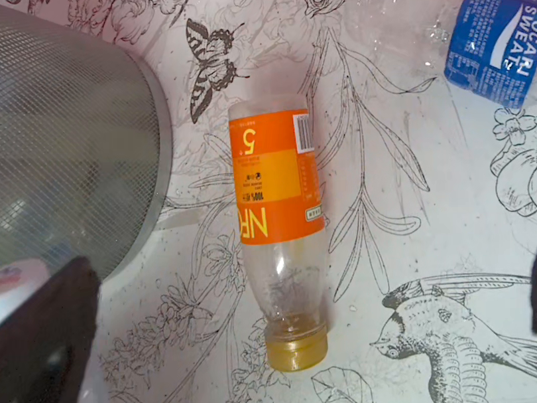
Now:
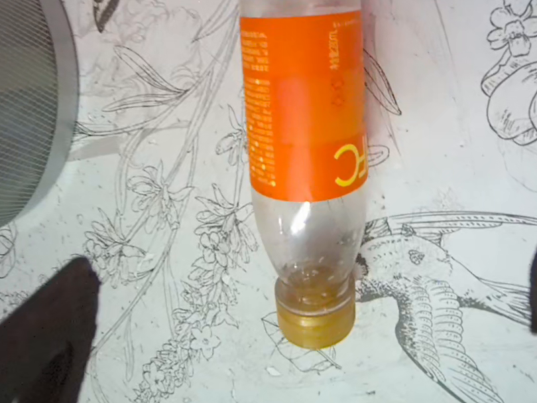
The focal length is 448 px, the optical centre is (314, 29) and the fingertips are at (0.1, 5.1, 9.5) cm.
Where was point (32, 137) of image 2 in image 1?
[133, 205]
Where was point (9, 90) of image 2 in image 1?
[126, 162]
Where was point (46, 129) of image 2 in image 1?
[144, 199]
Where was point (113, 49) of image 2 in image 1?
[203, 136]
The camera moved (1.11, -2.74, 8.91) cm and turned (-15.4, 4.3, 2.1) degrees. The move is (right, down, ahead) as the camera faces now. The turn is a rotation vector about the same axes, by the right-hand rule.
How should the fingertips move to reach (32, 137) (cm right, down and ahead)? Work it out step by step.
Same point in image 1: (133, 205)
Lens distortion: small
With the camera's turn undone = (133, 205) rotated by (15.4, -4.3, -2.1) degrees = (111, 87)
Disparity in x = 111 - 32 = 79 px
Pixels from centre = 111 - 314 = -203 px
Depth = (focal length * move right - pixels from centre * move ahead) / disparity = (448 * 1.11 - (-203) * 8.91) / 79 = (497.28 - (-1808.73)) / 79 = 2306.01 / 79 = 29.2 cm
Right of the camera ~ -18.3 cm
Down from the camera ~ 6.6 cm
From the fingertips = (right, down, depth) - fingertips = (-18.3, 6.6, 29.2) - (0.1, 5.1, 9.5) = (-18.4, 1.5, 19.7) cm
Between the fingers? no
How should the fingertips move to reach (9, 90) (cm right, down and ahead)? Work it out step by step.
Same point in image 1: (126, 162)
Lens distortion: small
With the camera's turn undone = (126, 162) rotated by (15.4, -4.3, -2.1) degrees = (97, 47)
Disparity in x = 97 - 9 = 88 px
Pixels from centre = 97 - 314 = -217 px
Depth = (focal length * move right - pixels from centre * move ahead) / disparity = (448 * 1.11 - (-217) * 8.91) / 88 = (497.28 - (-1933.47)) / 88 = 2430.75 / 88 = 27.6 cm
Right of the camera ~ -18.8 cm
Down from the camera ~ 3.5 cm
From the fingertips = (right, down, depth) - fingertips = (-18.8, 3.5, 27.6) - (0.1, 5.1, 9.5) = (-18.9, -1.6, 18.1) cm
Between the fingers? no
